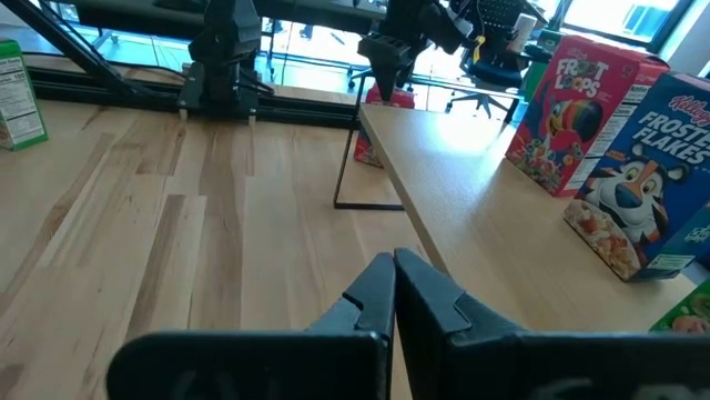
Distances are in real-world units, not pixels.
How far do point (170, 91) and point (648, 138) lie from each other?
2.173 feet

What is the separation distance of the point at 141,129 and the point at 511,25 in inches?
99.61

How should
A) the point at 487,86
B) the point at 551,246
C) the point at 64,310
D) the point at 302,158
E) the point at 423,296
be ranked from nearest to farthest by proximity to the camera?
the point at 423,296 < the point at 551,246 < the point at 64,310 < the point at 302,158 < the point at 487,86

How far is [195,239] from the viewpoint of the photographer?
0.386 meters

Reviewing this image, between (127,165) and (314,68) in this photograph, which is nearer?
(127,165)

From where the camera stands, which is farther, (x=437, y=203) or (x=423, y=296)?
(x=437, y=203)

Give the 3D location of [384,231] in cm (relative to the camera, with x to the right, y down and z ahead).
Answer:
(3.0, 4.2, 46.8)

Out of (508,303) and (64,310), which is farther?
(64,310)

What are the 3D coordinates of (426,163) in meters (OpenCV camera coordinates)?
(0.058, -0.032, 0.324)

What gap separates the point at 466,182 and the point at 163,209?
0.335m

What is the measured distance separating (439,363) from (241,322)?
0.298 m

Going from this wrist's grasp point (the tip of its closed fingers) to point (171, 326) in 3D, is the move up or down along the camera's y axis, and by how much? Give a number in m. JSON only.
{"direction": "down", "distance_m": 0.089}

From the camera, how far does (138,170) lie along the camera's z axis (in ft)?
1.493

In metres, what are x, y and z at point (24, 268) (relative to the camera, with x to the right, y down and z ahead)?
(-0.297, 0.061, 0.315)

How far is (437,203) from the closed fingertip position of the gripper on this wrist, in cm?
17.4

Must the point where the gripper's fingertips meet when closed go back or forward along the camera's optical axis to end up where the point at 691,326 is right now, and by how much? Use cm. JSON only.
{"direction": "forward", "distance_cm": 7.5}

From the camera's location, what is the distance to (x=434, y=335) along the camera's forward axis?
2.54 inches

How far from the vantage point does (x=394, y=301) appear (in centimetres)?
7.5

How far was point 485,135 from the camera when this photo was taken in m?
0.414

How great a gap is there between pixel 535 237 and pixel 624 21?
4.895 meters

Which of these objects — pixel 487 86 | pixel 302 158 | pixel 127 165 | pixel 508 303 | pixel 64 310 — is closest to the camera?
pixel 508 303

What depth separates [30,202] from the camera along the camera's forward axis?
37.4 cm

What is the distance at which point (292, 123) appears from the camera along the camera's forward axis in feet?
2.144

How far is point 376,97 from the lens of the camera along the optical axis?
53.1 centimetres

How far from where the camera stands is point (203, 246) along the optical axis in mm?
382

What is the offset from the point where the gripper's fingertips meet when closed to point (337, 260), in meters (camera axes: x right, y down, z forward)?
(-0.038, 0.051, 0.300)

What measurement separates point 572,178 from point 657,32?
17.218 ft
